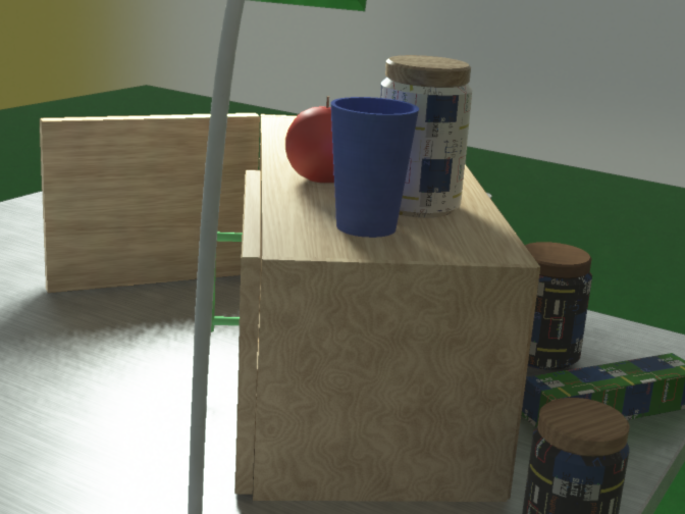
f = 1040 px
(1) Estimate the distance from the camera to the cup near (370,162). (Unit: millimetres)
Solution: The distance between the lens and the cup near (370,162) is 771 millimeters.
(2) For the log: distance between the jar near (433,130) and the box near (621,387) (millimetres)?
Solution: The 3D distance between the jar near (433,130) and the box near (621,387) comes to 306 millimeters.
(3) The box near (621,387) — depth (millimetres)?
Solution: The camera is separated from the box near (621,387) by 940 millimeters.
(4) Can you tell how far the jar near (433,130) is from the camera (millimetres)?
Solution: The jar near (433,130) is at a depth of 824 millimeters.
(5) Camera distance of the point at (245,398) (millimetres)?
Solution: The point at (245,398) sits 774 millimeters from the camera.
